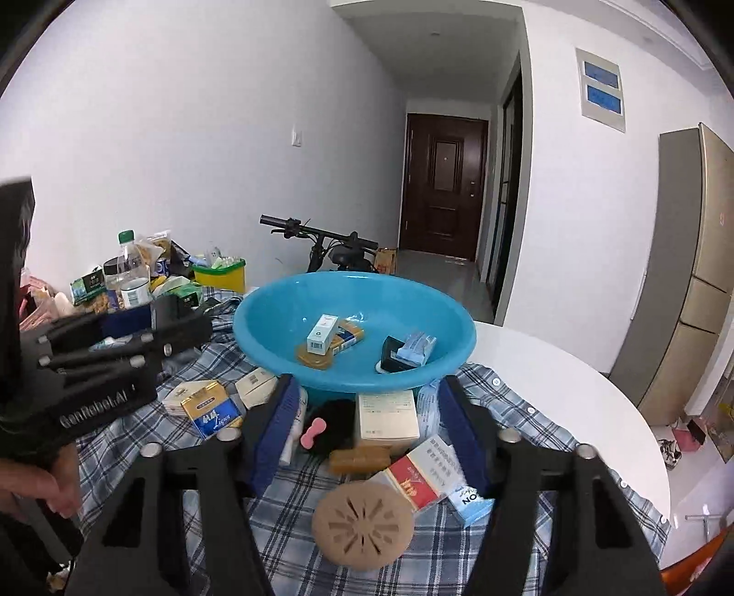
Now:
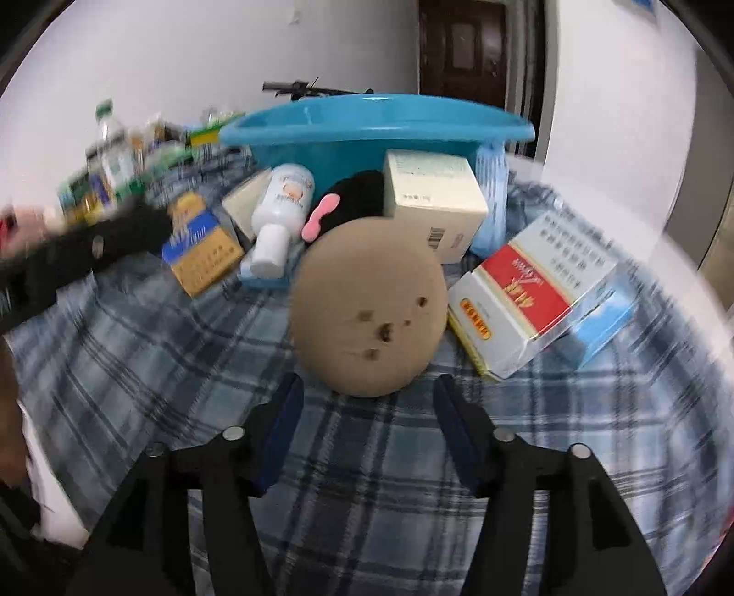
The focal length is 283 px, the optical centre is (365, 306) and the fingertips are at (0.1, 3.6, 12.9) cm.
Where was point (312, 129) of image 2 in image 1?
[307, 376]
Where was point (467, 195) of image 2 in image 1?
[407, 426]
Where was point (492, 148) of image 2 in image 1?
[431, 386]
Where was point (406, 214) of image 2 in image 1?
[366, 443]
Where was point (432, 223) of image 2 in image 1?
[382, 445]
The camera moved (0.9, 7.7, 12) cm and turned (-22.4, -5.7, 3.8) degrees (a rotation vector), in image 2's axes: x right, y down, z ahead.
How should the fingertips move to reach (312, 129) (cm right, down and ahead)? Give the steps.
Match in image 1: (307, 376)
Lens distortion: too large to triangulate
Estimated depth: about 15.0 cm
Right of the camera: about -3.3 cm
Down from the camera: about -11.1 cm
Offset = (right, down, depth) - fingertips = (-3.3, -11.1, 15.0) - (0.1, 3.6, 12.9) = (-3.4, -14.7, 2.1) cm
Is that point where the fingertips would close? no
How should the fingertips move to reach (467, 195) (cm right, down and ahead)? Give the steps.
Match in image 1: (407, 426)
Lens distortion: too large to triangulate
Estimated depth: about 15.8 cm
Right of the camera: about 6.3 cm
Down from the camera: about -6.9 cm
Offset = (right, down, depth) - fingertips = (6.3, -6.9, 15.8) - (0.1, 3.6, 12.9) = (6.2, -10.5, 2.9) cm
Is that point where the fingertips would close? no
